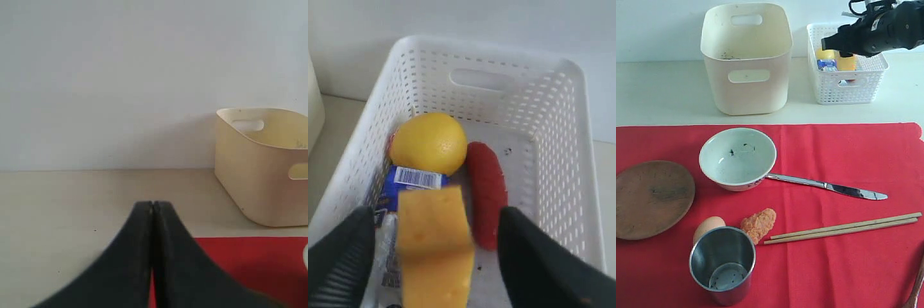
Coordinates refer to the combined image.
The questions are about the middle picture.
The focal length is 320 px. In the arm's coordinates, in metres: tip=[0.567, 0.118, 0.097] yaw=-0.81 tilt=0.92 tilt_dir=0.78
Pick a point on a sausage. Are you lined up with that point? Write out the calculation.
Sausage: pixel (487, 192)
Spot straight below the gripper: (435, 282)
Gap right in the image ≈ 0.038 m
Gap up in the image ≈ 0.060 m
Image right, in the arm's axes = (cos(yaw), sin(yaw)) = (cos(-0.81), sin(-0.81)) = (0.689, -0.724)
Image up, in the arm's axes = (-sin(yaw), cos(yaw)) = (0.724, 0.689)
Move = gap right * image right + gap up * image up = 0.038 * (0.689, -0.724) + 0.060 * (0.724, 0.689) = (0.070, 0.014) m
Goal = tip + move = (0.567, 0.118) + (0.070, 0.014) = (0.637, 0.132) m
Distance to move = sqrt(0.070^2 + 0.014^2) = 0.071 m
Lined up (within 0.02 m)? 0.071 >= 0.02, so no
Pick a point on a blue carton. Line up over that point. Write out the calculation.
Blue carton: pixel (413, 182)
Spot straight below the gripper: (435, 282)
Gap right in the image ≈ -0.017 m
Gap up in the image ≈ 0.056 m
Image right, in the arm's axes = (cos(yaw), sin(yaw)) = (cos(-0.81), sin(-0.81)) = (0.689, -0.724)
Image up, in the arm's axes = (-sin(yaw), cos(yaw)) = (0.724, 0.689)
Move = gap right * image right + gap up * image up = -0.017 * (0.689, -0.724) + 0.056 * (0.724, 0.689) = (0.029, 0.051) m
Goal = tip + move = (0.567, 0.118) + (0.029, 0.051) = (0.596, 0.169) m
Distance to move = sqrt(0.029^2 + 0.051^2) = 0.059 m
Lined up already (within 0.02 m)? 0.059 >= 0.02, so no
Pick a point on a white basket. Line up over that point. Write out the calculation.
White basket: pixel (552, 160)
Spot straight below the gripper: (435, 282)
Gap right in the image ≈ 0.090 m
Gap up in the image ≈ 0.084 m
Image right, in the arm's axes = (cos(yaw), sin(yaw)) = (cos(-0.81), sin(-0.81)) = (0.689, -0.724)
Image up, in the arm's axes = (-sin(yaw), cos(yaw)) = (0.724, 0.689)
Move = gap right * image right + gap up * image up = 0.090 * (0.689, -0.724) + 0.084 * (0.724, 0.689) = (0.123, -0.007) m
Goal = tip + move = (0.567, 0.118) + (0.123, -0.007) = (0.690, 0.111) m
Distance to move = sqrt(0.123^2 + (-0.007)^2) = 0.123 m
Lined up already (within 0.02 m)? 0.123 >= 0.02, so no
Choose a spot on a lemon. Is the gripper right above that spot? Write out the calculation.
Lemon: pixel (428, 142)
Spot straight below the gripper: (435, 282)
Gap right in the image ≈ -0.007 m
Gap up in the image ≈ 0.088 m
Image right, in the arm's axes = (cos(yaw), sin(yaw)) = (cos(-0.81), sin(-0.81)) = (0.689, -0.724)
Image up, in the arm's axes = (-sin(yaw), cos(yaw)) = (0.724, 0.689)
Move = gap right * image right + gap up * image up = -0.007 * (0.689, -0.724) + 0.088 * (0.724, 0.689) = (0.059, 0.066) m
Goal = tip + move = (0.567, 0.118) + (0.059, 0.066) = (0.626, 0.184) m
Distance to move = sqrt(0.059^2 + 0.066^2) = 0.089 m
Lined up (within 0.02 m)? 0.089 >= 0.02, so no
